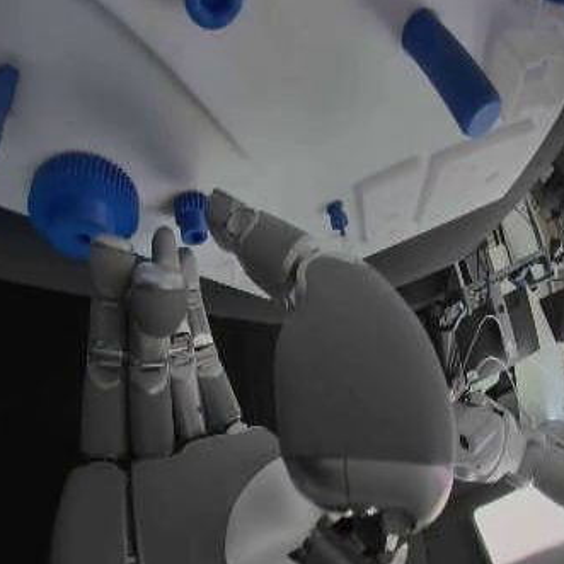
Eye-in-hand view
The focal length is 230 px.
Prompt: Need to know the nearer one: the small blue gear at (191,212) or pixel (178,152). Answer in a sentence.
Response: For the small blue gear at (191,212) versus pixel (178,152), closer to the camera is pixel (178,152).

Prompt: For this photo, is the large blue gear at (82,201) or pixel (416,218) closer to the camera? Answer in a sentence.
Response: Of the large blue gear at (82,201) and pixel (416,218), the lower depth value goes to the large blue gear at (82,201).

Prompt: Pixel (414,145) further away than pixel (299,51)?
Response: yes

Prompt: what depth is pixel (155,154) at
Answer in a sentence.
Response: From the viewpoint of this photo, pixel (155,154) is 9 cm away.

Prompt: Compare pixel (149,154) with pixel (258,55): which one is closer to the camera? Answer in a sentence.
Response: In this photo, of pixel (149,154) and pixel (258,55), the one closer to the camera is pixel (258,55).

